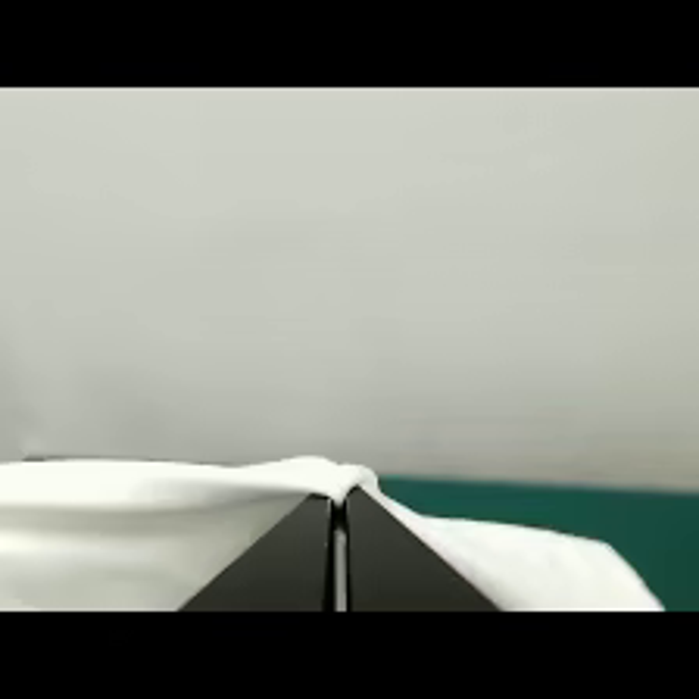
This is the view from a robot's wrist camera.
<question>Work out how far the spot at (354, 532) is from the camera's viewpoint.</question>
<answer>about 0.135 metres</answer>
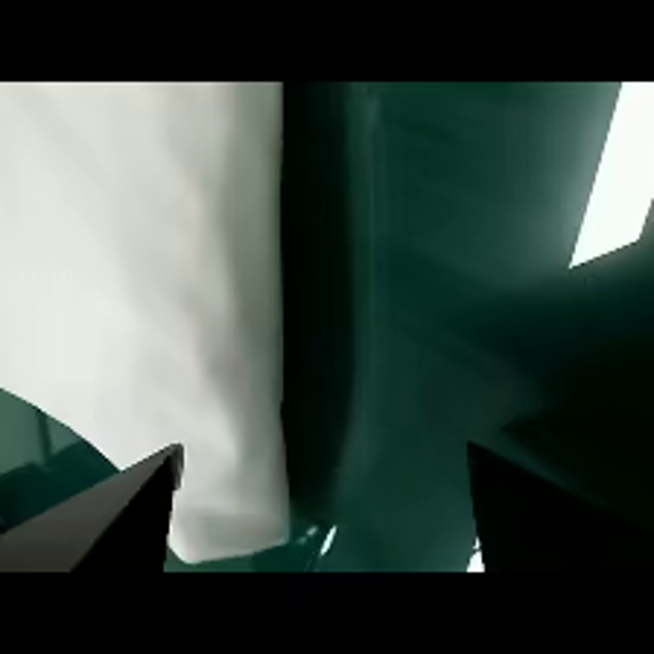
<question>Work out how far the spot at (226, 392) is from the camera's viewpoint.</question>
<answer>about 0.185 metres</answer>
